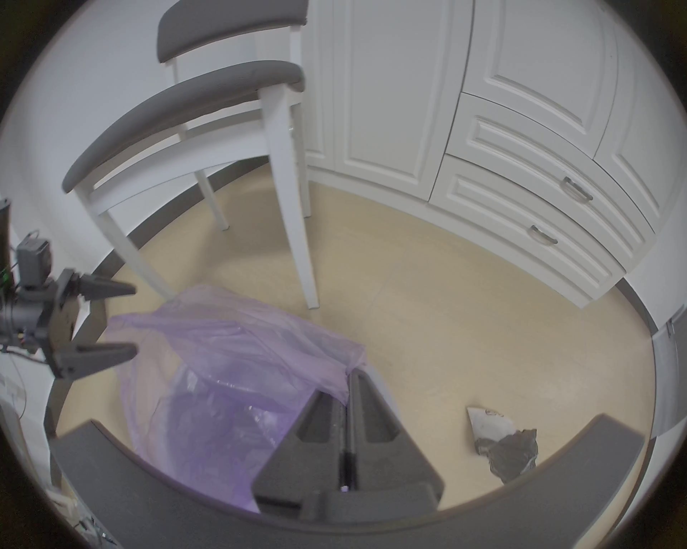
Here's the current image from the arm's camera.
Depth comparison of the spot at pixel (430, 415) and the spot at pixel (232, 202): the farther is the spot at pixel (232, 202).
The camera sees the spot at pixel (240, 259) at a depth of 53.6 cm.
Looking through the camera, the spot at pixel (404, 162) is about 54.2 cm away.
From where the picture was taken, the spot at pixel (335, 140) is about 60.8 cm away.
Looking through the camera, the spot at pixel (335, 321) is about 42.3 cm away.
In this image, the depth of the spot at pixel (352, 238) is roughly 59.2 cm.
